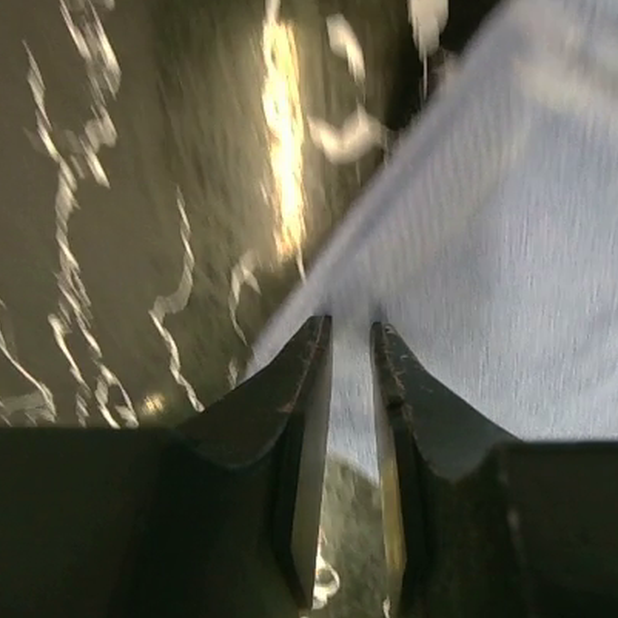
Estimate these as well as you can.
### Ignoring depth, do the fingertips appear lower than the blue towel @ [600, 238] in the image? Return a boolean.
true

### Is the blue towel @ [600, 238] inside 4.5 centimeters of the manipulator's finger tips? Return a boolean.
false

